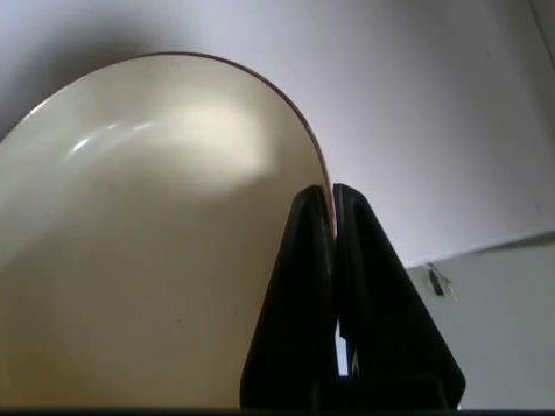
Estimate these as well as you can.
Find the depth of the point at (231, 318). Reply in plain English.
From the viewpoint of this photo, the point at (231, 318) is 5.8 in away.
For this image, determine the depth of the point at (271, 221). Reply in plain English.
The point at (271, 221) lies at roughly 5.8 in from the camera.
From the camera, how far is the point at (156, 298)? Reply in plain English.
The distance between the lens and the point at (156, 298) is 6.2 in.
Please tell me the depth of the point at (42, 256) as seen from the camera. Reply in plain English.
The z-distance from the camera to the point at (42, 256) is 6.1 in.
What's the distance from my viewpoint to the point at (218, 269)? Reply in plain English.
In camera coordinates, the point at (218, 269) has a depth of 6.1 in.
So how far away from us is the point at (255, 156) in this picture? Reply in plain English.
Along the camera's viewing axis, the point at (255, 156) is 6.0 in out.
